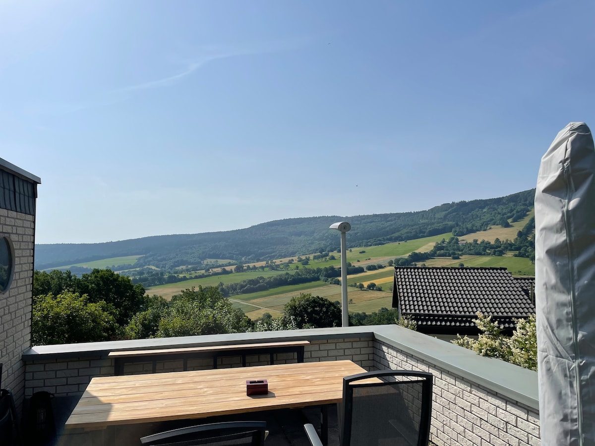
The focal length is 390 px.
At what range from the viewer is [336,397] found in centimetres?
246

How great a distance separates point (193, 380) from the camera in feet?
9.23

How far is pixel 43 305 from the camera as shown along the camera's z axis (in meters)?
8.79

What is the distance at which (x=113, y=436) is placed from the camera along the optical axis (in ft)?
8.09

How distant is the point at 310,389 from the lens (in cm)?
259

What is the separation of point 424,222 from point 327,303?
10653 millimetres

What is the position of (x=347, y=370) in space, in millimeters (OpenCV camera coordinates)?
(385, 1131, 3000)

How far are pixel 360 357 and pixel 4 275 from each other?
137 inches

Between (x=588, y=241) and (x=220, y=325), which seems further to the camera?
(x=220, y=325)

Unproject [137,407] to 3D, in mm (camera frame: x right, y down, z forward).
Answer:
(-941, 1087, 2309)

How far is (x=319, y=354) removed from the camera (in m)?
4.15

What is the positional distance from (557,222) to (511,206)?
97.7ft

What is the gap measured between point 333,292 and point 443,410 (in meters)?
26.4

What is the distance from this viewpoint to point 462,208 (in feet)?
101

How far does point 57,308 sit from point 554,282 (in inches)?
359

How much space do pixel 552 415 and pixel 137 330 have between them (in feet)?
80.2

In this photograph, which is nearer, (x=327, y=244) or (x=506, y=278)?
(x=506, y=278)

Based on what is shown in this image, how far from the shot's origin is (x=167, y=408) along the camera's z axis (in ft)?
7.52

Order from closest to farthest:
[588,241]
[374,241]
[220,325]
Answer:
[588,241], [220,325], [374,241]

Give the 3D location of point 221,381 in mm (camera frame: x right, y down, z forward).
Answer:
(-544, 1132, 2805)

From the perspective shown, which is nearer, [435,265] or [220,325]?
[220,325]

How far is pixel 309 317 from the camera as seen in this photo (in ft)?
90.6

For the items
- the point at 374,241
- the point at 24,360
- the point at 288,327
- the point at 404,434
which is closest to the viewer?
the point at 404,434
